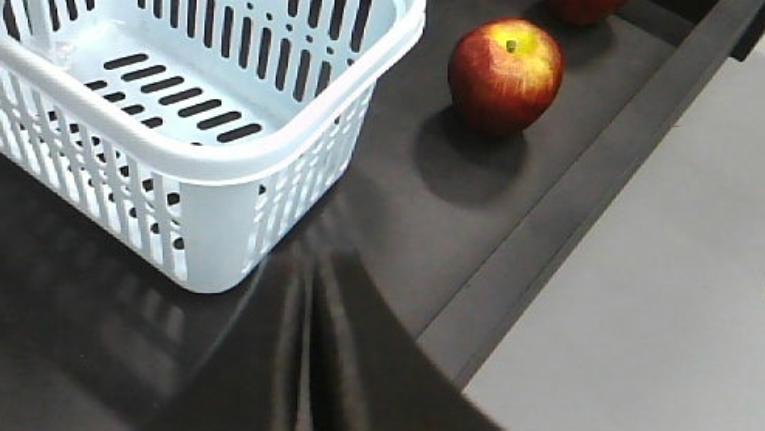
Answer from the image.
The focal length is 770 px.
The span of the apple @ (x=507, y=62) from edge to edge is 74 mm.
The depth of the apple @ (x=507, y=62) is 508 mm.
